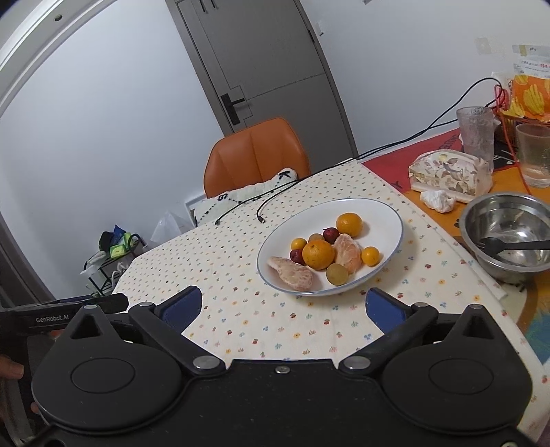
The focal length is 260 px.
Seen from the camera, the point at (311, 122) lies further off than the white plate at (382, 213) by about 140 cm.
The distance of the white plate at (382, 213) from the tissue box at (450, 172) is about 14 cm.
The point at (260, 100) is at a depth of 163 cm.
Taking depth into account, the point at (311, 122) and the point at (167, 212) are 123 cm apart.
